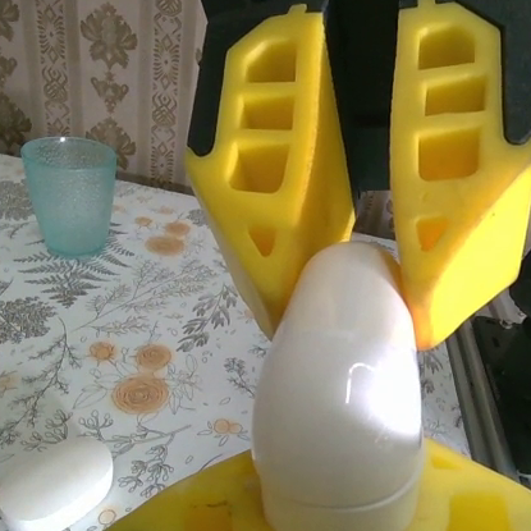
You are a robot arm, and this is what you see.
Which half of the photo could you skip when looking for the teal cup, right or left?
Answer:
right
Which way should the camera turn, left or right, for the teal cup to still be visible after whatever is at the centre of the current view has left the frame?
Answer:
left
